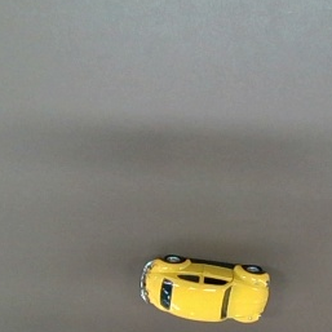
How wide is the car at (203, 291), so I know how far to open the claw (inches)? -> Something like 1.9 in.
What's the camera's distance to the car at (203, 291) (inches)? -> The camera is 16.0 in from the car at (203, 291).
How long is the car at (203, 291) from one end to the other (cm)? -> Maybe 10.7 cm.
